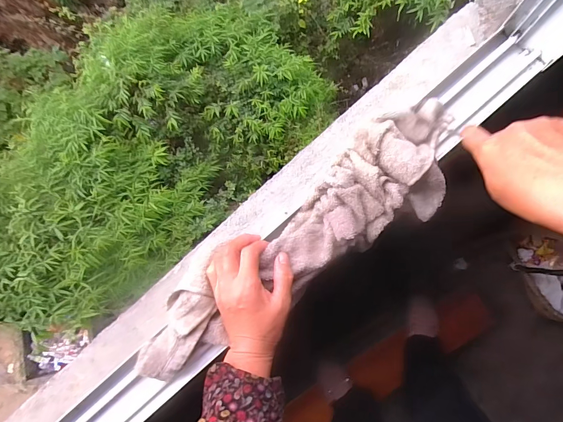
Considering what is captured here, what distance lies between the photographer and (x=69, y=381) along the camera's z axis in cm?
47.6

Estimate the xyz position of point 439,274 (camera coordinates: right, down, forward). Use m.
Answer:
(0.625, 0.251, 1.339)

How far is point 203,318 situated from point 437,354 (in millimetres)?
823

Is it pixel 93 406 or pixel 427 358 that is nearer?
pixel 93 406

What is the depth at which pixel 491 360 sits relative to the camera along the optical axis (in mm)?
1288

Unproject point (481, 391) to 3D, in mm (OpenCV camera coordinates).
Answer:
(732, 658, 1231)

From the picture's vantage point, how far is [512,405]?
4.066 feet

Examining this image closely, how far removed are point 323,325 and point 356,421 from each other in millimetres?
339

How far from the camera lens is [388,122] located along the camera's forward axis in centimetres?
38.3

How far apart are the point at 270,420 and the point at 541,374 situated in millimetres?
1394

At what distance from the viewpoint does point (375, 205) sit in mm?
396

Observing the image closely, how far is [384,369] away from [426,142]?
97.0 centimetres

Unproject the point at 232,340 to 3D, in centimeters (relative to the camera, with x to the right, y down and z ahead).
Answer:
(-5.7, 15.0, 40.5)

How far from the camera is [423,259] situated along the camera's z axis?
131.7cm

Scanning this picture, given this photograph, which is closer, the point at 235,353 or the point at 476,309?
the point at 235,353

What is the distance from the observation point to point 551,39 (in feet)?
1.29

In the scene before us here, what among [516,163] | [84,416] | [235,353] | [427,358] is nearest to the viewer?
[516,163]

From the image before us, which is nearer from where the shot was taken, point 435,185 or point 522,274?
point 435,185

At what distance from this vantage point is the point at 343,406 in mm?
1009

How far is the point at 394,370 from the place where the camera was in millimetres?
1144

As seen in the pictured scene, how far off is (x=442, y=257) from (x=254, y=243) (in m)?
1.16

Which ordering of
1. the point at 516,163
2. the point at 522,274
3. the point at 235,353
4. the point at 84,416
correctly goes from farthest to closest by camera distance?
the point at 522,274 > the point at 84,416 > the point at 235,353 > the point at 516,163

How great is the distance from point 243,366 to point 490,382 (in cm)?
131.4
